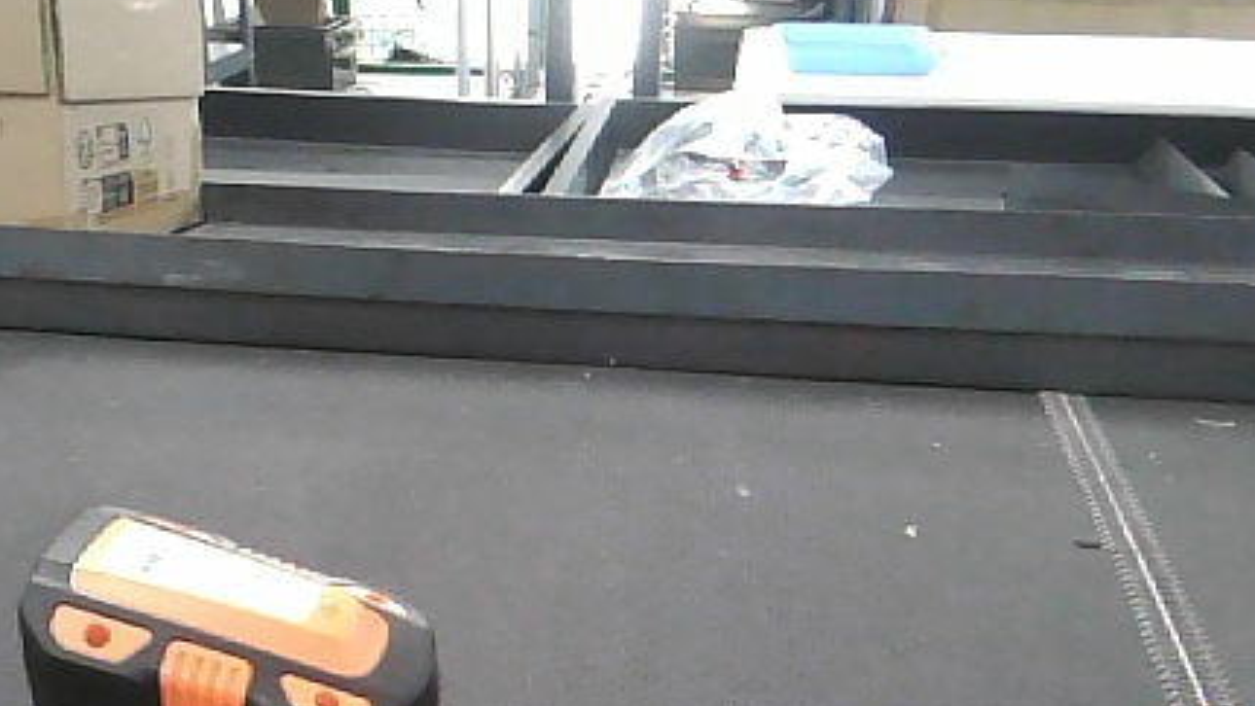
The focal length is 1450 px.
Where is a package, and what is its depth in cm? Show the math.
Pixel: (731, 144)
Endpoints: (639, 143), (881, 152)
Span in the image = √((881 − 639)² + (152 − 143)²) = 242 px
True span ≈ 26.0 cm
Depth = focal length × true span ÷ span in the image = 1450 × 26.0 ÷ 242 = 155.8 cm
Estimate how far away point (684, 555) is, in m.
0.733
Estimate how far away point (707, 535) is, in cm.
75.4
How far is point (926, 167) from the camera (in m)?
1.718
